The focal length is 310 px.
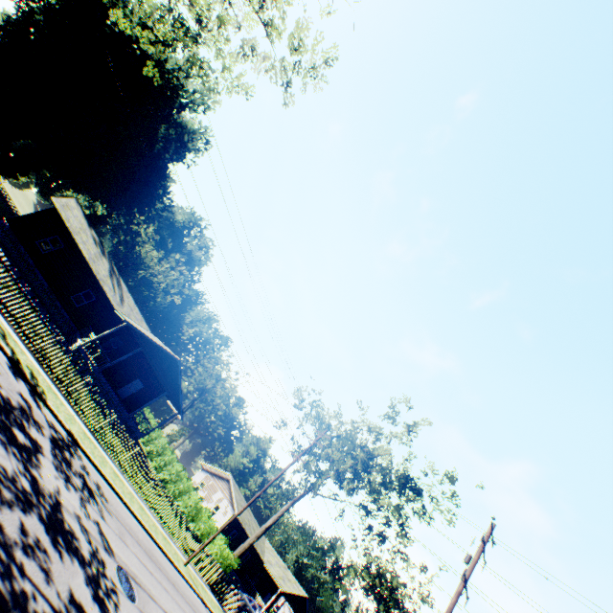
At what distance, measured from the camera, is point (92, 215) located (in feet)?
199

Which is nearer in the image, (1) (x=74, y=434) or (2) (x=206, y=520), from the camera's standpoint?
(1) (x=74, y=434)

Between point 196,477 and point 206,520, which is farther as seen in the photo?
point 196,477

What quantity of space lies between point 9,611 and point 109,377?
96.4ft

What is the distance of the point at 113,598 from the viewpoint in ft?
25.2

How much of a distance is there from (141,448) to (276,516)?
53.2ft

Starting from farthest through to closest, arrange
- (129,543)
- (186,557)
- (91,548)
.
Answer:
(186,557) > (129,543) > (91,548)

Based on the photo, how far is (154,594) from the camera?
10.7 meters

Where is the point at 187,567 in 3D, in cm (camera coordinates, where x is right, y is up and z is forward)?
(-709, -1553, 1823)

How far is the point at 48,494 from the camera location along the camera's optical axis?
763 cm

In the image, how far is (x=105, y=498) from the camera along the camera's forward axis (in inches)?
464

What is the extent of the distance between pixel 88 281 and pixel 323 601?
85.9m

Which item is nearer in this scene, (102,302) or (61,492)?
(61,492)

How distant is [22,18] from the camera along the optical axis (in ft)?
158

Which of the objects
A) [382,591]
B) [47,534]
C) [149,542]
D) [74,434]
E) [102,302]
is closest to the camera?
[47,534]

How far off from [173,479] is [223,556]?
35.4ft

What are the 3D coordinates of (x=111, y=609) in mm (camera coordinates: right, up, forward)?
(-4618, -7182, 7262)

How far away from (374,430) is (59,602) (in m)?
26.4

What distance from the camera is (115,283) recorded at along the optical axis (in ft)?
101

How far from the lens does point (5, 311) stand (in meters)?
13.0

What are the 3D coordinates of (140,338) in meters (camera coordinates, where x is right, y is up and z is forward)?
(-14.27, -2.76, 26.33)

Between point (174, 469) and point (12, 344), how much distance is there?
25304mm

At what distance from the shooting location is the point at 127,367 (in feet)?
100
